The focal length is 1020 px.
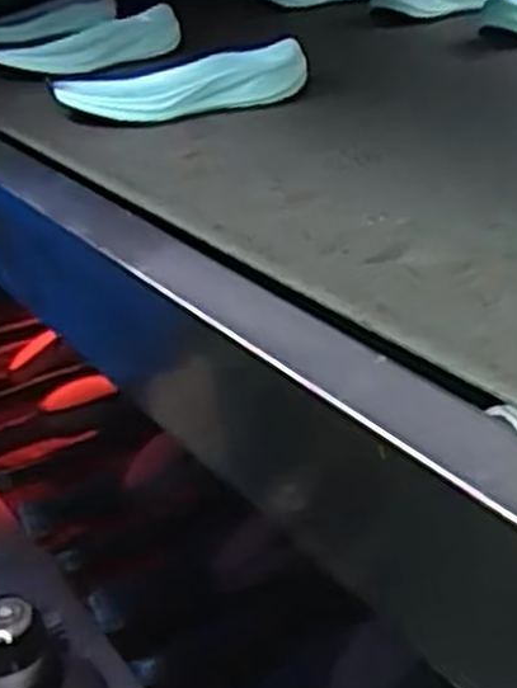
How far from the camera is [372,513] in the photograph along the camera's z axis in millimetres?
674

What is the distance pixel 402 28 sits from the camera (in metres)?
1.18

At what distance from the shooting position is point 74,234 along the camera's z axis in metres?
0.61

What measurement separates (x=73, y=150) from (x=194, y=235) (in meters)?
0.27

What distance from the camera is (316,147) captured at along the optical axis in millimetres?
747

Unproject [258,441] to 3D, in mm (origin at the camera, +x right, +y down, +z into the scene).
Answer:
(0, 63, 661)

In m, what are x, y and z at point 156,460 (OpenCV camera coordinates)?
(-0.118, 0.135, 1.185)

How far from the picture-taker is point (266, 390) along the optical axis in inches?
24.58

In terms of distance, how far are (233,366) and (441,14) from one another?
725mm

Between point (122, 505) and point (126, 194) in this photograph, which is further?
point (122, 505)

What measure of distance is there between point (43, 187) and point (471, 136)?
31.4 centimetres

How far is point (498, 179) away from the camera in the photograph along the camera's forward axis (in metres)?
0.65

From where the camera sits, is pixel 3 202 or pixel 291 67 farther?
pixel 291 67

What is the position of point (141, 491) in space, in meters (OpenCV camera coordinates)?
(-0.136, 0.174, 1.197)

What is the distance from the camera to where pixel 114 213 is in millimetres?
656

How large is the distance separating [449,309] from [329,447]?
192 millimetres

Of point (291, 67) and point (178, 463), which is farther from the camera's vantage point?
point (178, 463)

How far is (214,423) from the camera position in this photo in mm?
654

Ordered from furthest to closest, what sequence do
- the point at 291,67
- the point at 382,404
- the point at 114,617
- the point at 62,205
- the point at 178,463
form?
the point at 178,463 > the point at 114,617 > the point at 291,67 > the point at 62,205 > the point at 382,404

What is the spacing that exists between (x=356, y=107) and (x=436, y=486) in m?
0.36

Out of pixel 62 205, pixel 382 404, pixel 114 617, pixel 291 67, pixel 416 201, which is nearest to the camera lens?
pixel 382 404

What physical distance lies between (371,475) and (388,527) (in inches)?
1.86

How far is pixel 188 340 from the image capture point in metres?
0.60
